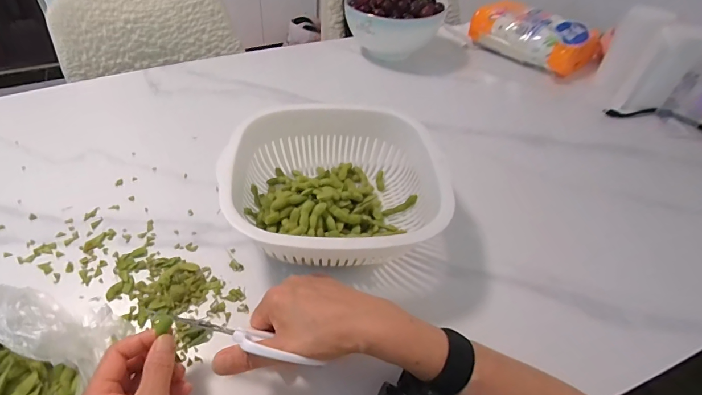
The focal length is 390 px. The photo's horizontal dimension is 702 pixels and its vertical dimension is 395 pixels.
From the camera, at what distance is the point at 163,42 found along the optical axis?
0.863 metres

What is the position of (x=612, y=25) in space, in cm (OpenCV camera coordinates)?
(52.6, -34.8, 86.6)

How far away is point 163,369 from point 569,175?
1.940ft

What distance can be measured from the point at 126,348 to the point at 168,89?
53.3cm

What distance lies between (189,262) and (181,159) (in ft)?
0.656

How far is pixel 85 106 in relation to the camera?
2.029 feet

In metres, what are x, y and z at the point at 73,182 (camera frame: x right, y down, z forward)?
(-0.381, -0.021, 0.493)

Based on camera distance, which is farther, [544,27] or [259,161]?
[544,27]

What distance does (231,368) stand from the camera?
0.941 feet

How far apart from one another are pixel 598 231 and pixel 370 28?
51.1 centimetres

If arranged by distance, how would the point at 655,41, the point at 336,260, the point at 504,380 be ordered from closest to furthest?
1. the point at 504,380
2. the point at 336,260
3. the point at 655,41

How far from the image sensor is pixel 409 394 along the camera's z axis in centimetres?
29.9

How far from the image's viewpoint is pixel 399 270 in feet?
1.465

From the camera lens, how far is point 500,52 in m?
0.874

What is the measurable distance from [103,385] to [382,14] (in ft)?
2.389

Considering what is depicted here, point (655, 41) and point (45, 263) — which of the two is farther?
point (655, 41)

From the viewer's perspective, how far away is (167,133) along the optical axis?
597 mm

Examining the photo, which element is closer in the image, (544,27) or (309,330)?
(309,330)

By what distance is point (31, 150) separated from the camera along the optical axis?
53.2 centimetres

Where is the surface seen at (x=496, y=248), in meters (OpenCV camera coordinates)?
(0.174, 0.063, 0.492)

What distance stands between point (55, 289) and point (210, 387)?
208 millimetres

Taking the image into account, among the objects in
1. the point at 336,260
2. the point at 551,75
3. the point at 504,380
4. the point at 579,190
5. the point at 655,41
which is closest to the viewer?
the point at 504,380

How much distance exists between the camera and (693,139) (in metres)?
0.706
